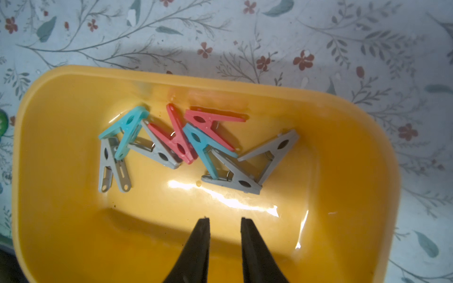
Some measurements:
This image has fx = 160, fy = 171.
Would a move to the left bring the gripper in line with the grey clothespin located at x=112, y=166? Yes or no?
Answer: yes
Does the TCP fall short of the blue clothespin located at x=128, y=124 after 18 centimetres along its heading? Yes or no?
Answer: no
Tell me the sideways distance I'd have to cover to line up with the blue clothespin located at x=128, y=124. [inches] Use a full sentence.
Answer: To line the gripper up with the blue clothespin located at x=128, y=124, it needs to move 3.8 inches left.
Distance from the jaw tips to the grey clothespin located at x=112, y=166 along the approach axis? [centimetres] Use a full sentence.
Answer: The gripper's remaining advance to be level with the grey clothespin located at x=112, y=166 is 6.9 centimetres.
